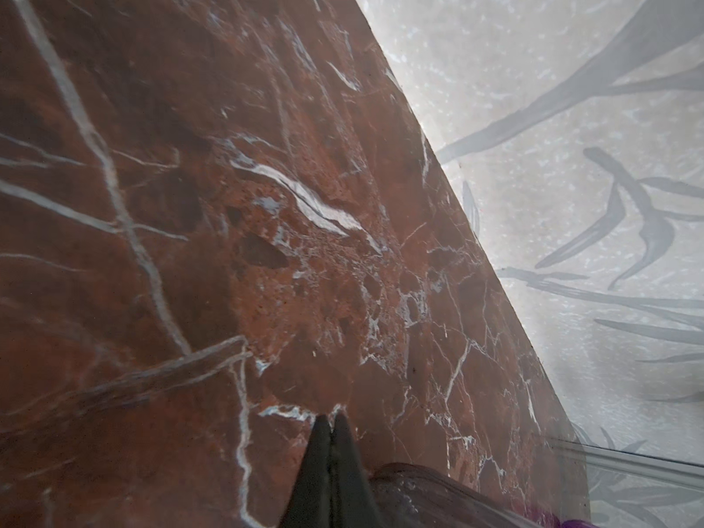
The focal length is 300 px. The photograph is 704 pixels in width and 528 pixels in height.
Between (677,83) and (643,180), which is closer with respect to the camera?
(677,83)

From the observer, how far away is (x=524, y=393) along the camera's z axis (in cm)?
44.4

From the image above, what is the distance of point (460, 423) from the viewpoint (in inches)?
11.03

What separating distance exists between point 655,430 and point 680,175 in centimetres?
56.7

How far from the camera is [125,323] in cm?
9.9

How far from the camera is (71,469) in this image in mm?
84

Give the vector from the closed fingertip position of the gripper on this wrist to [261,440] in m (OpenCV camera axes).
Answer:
(-0.034, 0.024, 0.037)

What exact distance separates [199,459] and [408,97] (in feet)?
1.164

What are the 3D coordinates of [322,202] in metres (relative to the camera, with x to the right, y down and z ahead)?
(-0.019, -0.036, 0.186)

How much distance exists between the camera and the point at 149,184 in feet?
0.368

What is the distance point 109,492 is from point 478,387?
1.046ft

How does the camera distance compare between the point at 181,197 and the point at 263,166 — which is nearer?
the point at 181,197

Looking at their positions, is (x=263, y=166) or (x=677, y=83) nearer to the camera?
(x=263, y=166)

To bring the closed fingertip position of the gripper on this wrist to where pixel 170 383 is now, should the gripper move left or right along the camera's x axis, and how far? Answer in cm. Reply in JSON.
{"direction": "left", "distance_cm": 6.1}

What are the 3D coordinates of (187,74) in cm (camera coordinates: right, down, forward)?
(-7.6, -8.2, 13.1)

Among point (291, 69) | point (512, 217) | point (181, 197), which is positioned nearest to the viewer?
point (181, 197)

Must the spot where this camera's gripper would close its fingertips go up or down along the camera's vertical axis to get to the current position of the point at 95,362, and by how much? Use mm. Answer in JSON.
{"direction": "up", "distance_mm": 20}

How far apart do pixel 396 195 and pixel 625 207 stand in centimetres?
28.3

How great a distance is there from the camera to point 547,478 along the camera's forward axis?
46.3cm

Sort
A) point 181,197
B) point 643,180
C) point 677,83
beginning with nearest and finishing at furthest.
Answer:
point 181,197 → point 677,83 → point 643,180

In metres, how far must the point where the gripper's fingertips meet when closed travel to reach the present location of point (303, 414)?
0.063

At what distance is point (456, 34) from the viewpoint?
0.288 m

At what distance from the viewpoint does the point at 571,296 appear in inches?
18.36

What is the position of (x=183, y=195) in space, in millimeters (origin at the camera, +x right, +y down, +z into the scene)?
(-72, -28, 122)

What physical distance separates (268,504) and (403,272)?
0.554ft

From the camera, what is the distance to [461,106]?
1.081ft

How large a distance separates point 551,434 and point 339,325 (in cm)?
53.2
